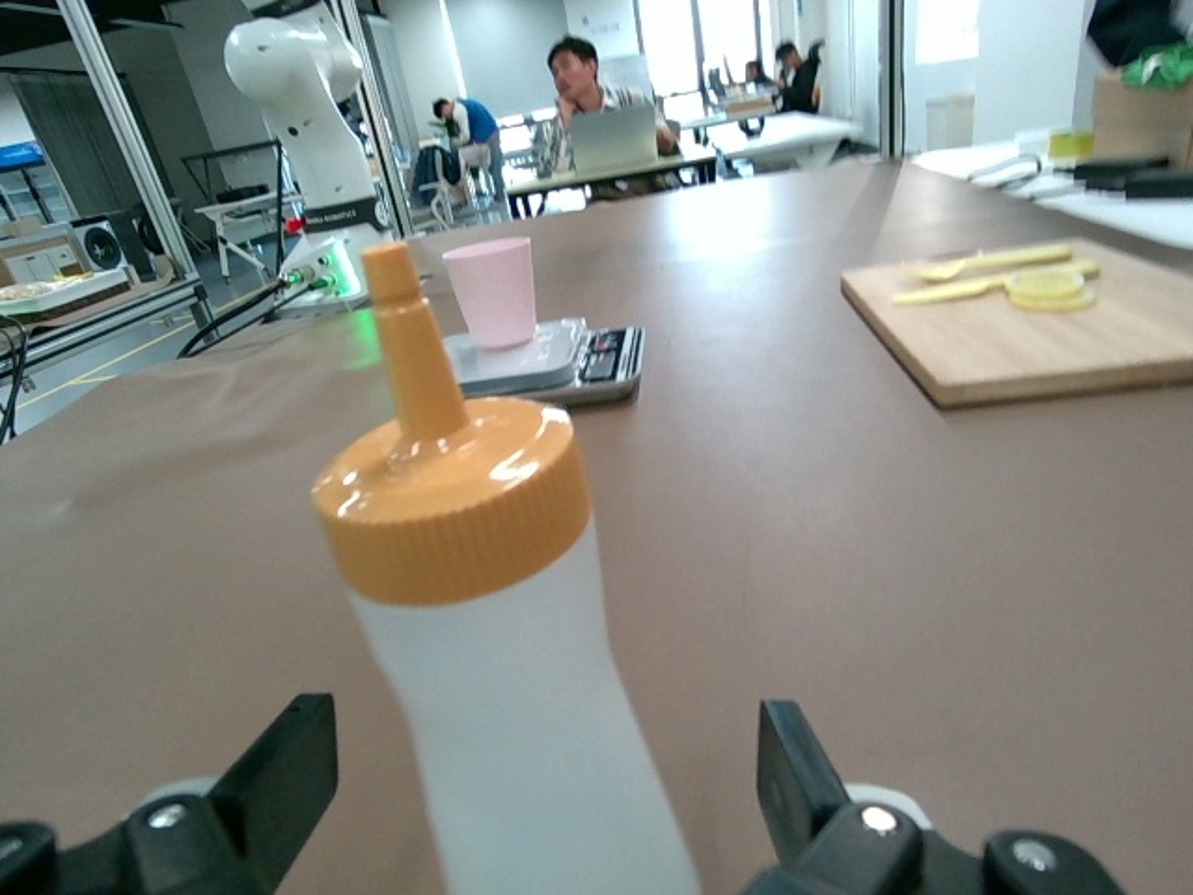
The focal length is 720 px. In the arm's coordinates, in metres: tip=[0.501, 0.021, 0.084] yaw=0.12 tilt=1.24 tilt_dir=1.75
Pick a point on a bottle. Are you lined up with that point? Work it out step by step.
Bottle: at (453, 513)
Spot straight below the gripper: (553, 713)
Error right in the picture ≈ -0.001 m
Error up in the picture ≈ -0.018 m, after correcting for the viewing angle (in raw pixels, the point is above the landing spot)
Picture right, in the arm's axes = (cos(yaw), sin(yaw)) = (cos(0.12), sin(0.12)) = (0.993, 0.120)
Picture up, in the arm's axes = (-sin(yaw), cos(yaw)) = (-0.120, 0.993)
Move = error right × picture right + error up × picture up = -0.001 × (0.993, 0.120) + (-0.018) × (-0.120, 0.993) = (0.001, -0.018) m
Goal = tip + move = (0.501, 0.021) + (0.001, -0.018) = (0.502, 0.003) m
Length of the move = √(0.001² + (-0.018)²) = 0.018 m
Lined up (within 0.02 m)? 0.018 < 0.02, so yes
